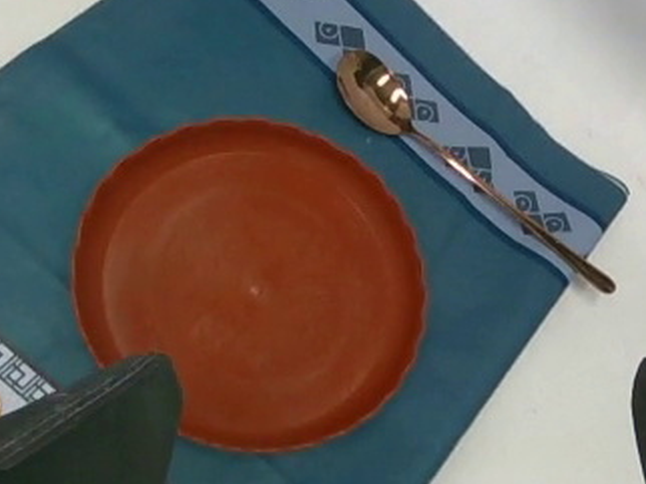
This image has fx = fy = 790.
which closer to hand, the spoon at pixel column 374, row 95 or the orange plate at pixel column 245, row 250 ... the orange plate
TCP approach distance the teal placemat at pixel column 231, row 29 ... 30.9 centimetres
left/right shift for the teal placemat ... 11.0 centimetres to the left
